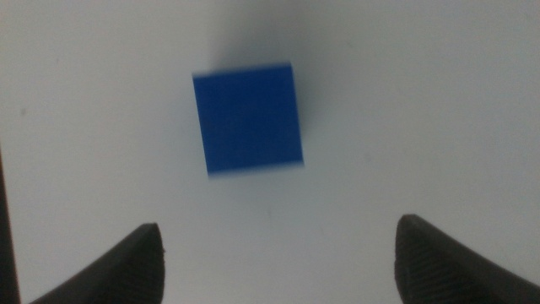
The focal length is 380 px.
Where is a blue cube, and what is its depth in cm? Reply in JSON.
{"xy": [246, 98], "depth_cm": 18.6}
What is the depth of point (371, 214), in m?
0.248
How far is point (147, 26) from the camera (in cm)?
23.1
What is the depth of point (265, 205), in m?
0.246
